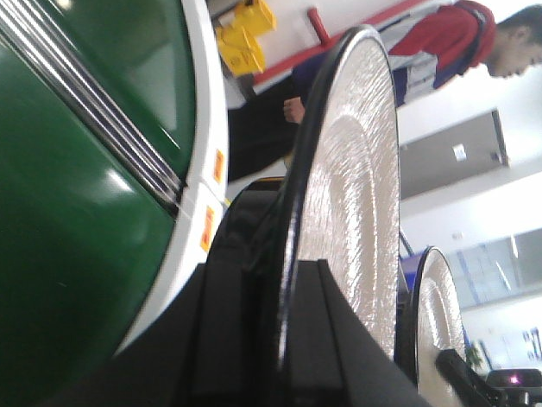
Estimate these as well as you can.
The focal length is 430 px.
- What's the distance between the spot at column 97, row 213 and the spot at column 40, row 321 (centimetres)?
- About 13.9 centimeters apart.
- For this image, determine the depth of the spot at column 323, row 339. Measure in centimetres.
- It's about 8.2 centimeters away.
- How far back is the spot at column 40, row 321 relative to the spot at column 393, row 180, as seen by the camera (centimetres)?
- Roughly 11.7 centimeters farther from the camera.
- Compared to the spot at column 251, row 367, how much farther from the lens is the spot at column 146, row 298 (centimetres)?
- 42.1 centimeters.
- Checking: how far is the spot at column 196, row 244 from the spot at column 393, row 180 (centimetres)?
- I'd say 39.1 centimeters.
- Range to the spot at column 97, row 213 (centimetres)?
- The spot at column 97, row 213 sits about 47.1 centimeters away.
